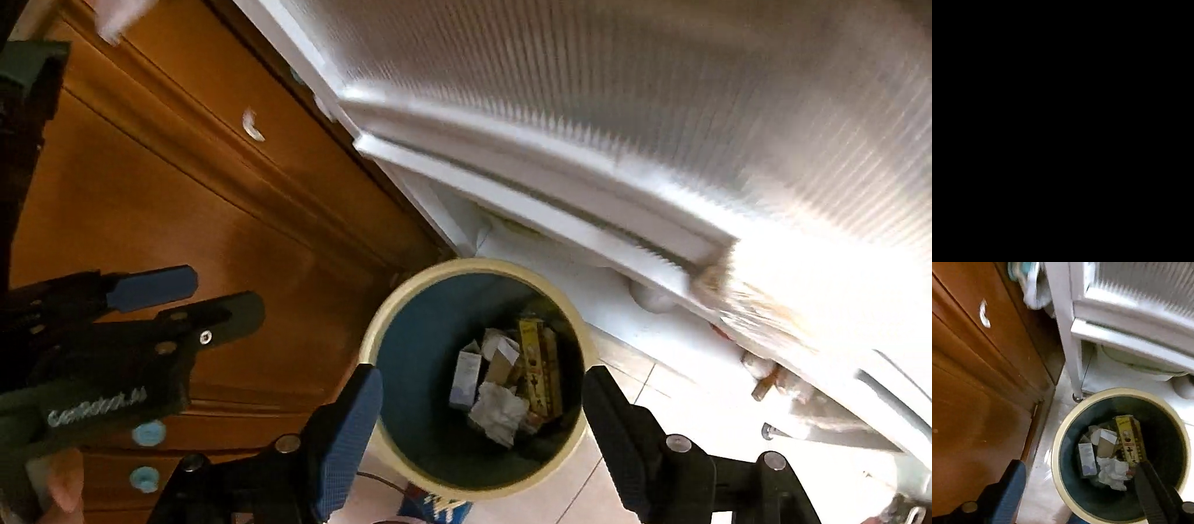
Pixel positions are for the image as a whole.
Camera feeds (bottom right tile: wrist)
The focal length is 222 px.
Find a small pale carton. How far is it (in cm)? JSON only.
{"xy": [1087, 460], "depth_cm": 48.5}
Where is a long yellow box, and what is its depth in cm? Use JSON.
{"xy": [1129, 439], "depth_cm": 46.6}
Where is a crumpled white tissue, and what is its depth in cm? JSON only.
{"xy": [1114, 473], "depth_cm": 49.0}
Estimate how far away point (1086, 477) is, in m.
0.50
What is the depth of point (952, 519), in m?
0.06
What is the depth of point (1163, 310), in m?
0.16
